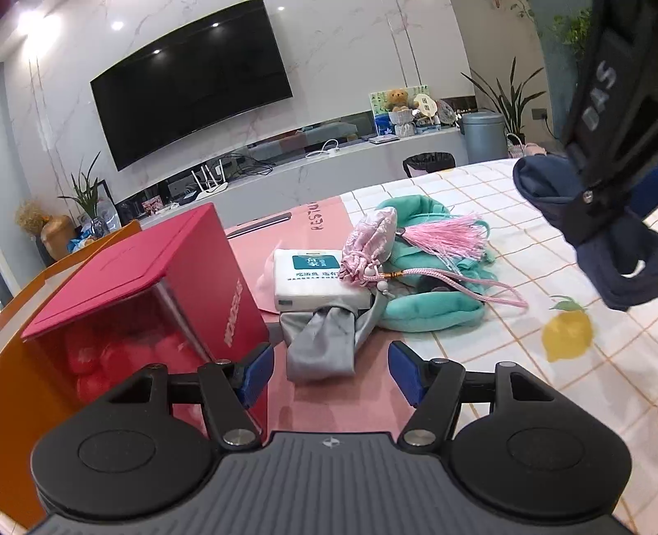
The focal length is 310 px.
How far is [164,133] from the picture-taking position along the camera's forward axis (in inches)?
59.47

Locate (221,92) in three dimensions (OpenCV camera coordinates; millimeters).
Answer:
(-615, -1026, 1448)

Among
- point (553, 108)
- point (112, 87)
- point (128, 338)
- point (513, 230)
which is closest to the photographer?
point (128, 338)

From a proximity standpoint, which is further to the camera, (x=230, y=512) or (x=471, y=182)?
(x=471, y=182)

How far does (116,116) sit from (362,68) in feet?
5.08

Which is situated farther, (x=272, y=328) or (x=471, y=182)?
(x=471, y=182)

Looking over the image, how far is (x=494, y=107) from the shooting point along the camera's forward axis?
1.63 metres

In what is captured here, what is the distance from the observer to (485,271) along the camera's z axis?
0.754 feet

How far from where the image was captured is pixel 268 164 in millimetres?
1763

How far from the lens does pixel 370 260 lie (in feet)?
0.73

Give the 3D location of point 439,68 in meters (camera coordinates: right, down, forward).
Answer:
(0.698, -1.303, 1.555)

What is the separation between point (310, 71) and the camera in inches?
59.98

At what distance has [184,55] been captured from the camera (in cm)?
129.1

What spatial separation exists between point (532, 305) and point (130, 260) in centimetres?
26.7

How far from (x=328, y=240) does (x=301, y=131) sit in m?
1.57

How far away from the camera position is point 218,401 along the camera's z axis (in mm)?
73

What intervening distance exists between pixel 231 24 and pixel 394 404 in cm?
191.7

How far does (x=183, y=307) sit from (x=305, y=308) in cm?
10.6

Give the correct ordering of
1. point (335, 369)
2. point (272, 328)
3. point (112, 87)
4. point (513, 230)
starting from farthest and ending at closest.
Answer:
point (112, 87) → point (513, 230) → point (272, 328) → point (335, 369)

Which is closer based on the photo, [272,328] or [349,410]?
[349,410]

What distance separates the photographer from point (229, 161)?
5.684 feet

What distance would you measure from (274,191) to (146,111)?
0.98 m

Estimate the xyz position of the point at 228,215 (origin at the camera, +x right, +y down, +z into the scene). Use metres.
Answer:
(-0.569, -0.323, 1.643)
